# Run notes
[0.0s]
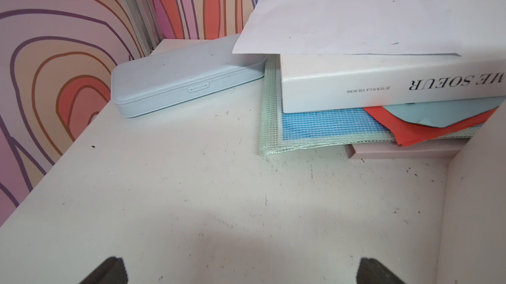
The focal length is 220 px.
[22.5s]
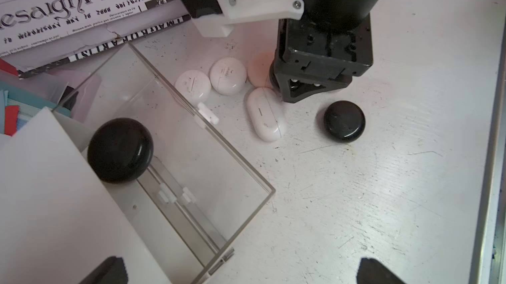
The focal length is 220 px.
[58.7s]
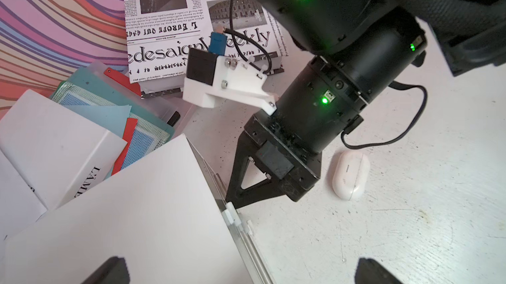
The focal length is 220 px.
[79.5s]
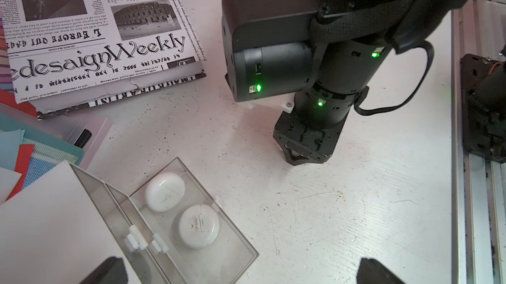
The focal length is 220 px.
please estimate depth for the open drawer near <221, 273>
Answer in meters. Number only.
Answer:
0.271
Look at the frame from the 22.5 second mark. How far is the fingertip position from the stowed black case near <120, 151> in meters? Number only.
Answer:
0.132
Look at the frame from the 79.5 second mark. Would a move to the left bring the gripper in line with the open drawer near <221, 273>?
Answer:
yes
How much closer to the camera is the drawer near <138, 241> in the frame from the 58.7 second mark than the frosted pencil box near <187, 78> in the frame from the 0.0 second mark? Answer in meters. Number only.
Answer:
0.106
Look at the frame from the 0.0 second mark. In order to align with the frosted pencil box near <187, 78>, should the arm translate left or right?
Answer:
left
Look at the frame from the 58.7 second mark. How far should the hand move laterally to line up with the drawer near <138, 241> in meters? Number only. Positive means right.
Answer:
-0.085
